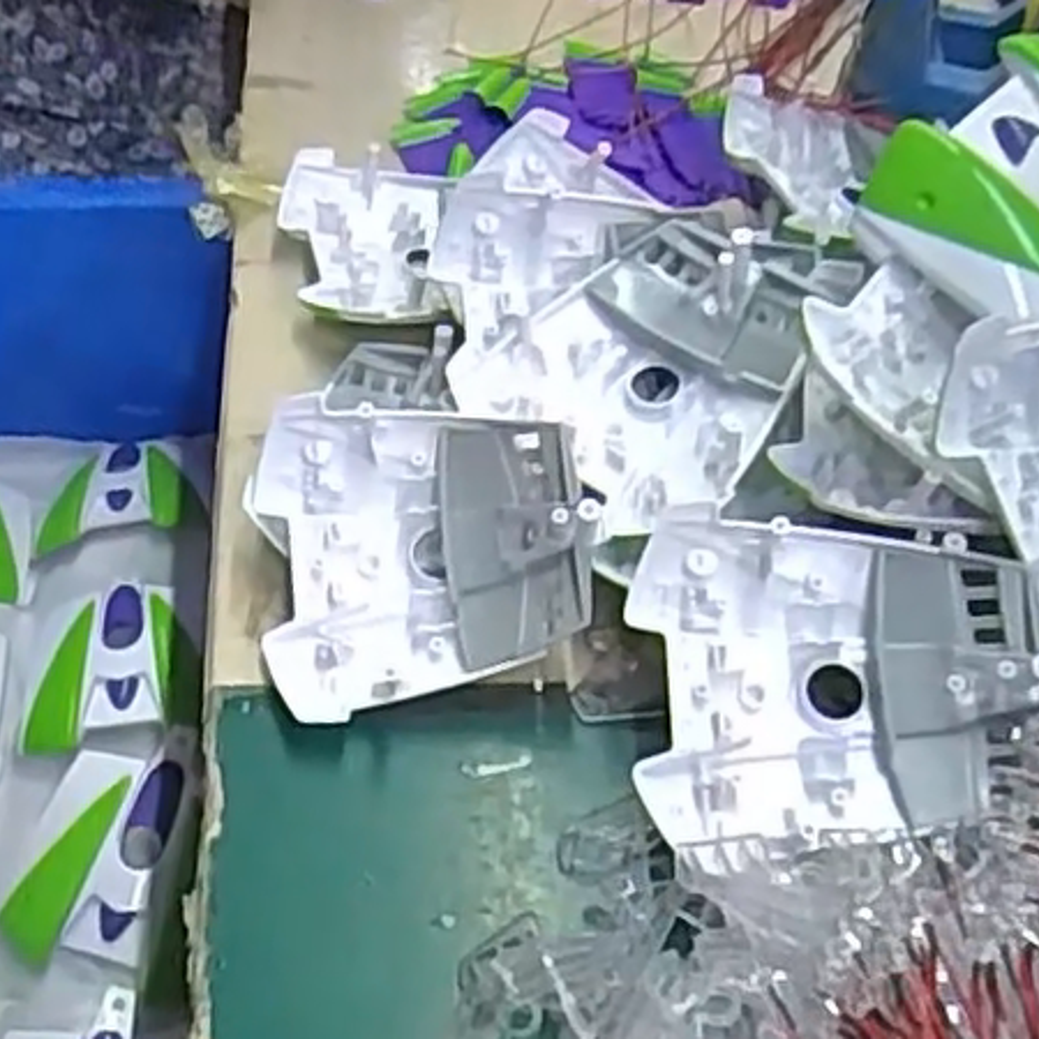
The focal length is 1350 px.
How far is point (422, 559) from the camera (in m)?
0.41
